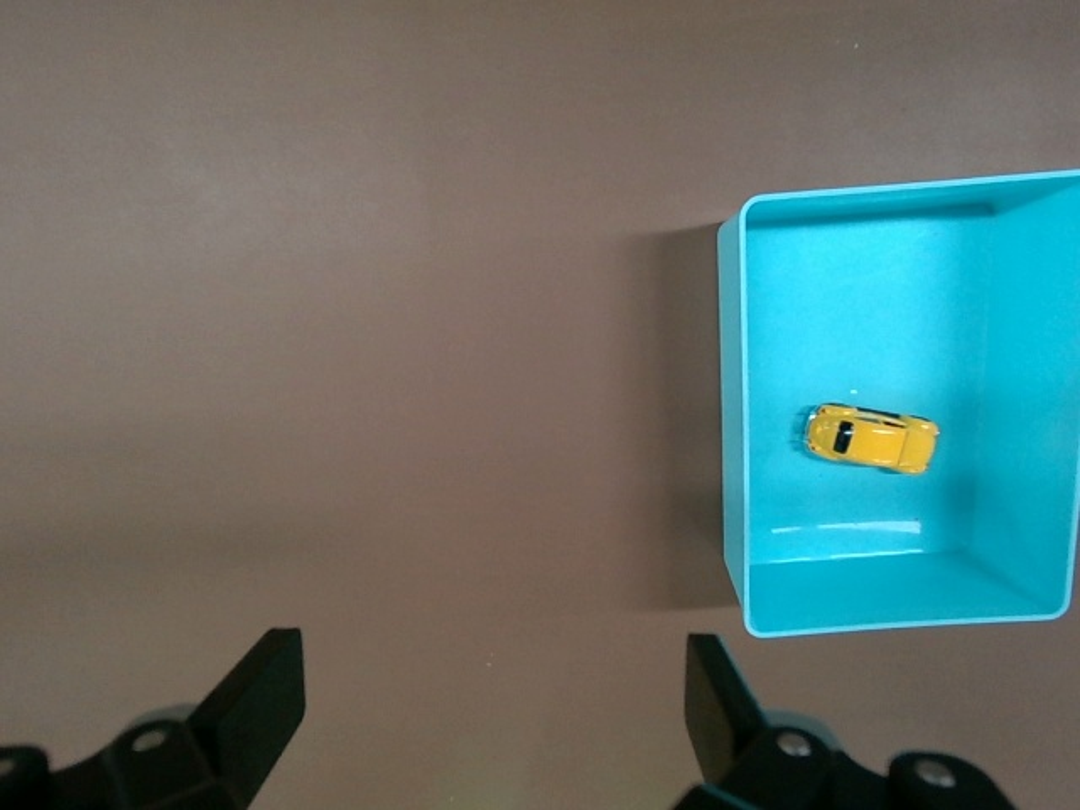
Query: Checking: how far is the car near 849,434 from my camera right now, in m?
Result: Close to 0.528 m.
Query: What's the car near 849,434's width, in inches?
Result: Just about 1.8 in.
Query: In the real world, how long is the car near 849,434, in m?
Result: About 0.101 m.
